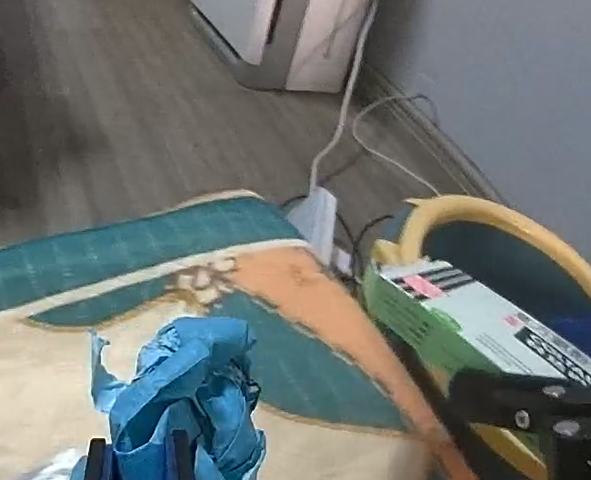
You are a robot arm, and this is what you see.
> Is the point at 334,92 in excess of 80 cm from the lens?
Yes.
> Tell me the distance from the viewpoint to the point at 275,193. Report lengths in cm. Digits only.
84.1
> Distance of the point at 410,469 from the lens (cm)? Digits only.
28.2
